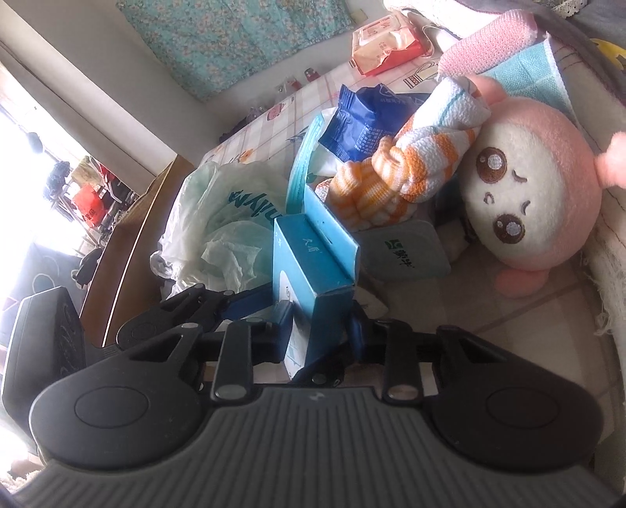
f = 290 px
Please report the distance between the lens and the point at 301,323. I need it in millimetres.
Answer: Depth: 128 millimetres.
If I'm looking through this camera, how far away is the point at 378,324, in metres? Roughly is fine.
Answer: Its depth is about 0.10 metres.
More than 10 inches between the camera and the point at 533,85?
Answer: No
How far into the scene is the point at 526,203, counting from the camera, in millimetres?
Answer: Its depth is about 109 millimetres.
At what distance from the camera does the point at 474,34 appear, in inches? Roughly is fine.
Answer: About 7 inches from the camera.
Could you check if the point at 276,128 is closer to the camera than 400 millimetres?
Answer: No
